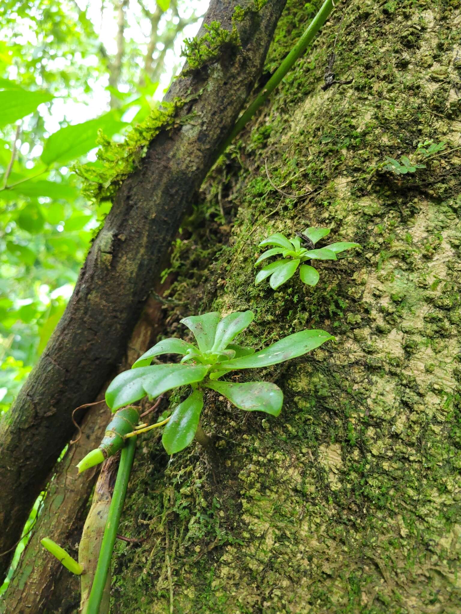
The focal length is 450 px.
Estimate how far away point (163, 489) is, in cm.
35.8
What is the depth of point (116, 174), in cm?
46.2
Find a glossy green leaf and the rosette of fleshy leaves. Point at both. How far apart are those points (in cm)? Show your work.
Glossy green leaf: pixel (280, 351), depth ≈ 29.0 cm
Rosette of fleshy leaves: pixel (209, 371), depth ≈ 30.8 cm
Gap across the image ≈ 4.9 cm
Depth gap = 30.8 − 29.0 = 1.8 cm
Distance = √(gap across the image² + depth gap²) = √(4.9² + 1.8²) = 5.2 cm
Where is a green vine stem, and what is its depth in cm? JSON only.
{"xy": [62, 556], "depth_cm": 32.0}
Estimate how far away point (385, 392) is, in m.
0.31
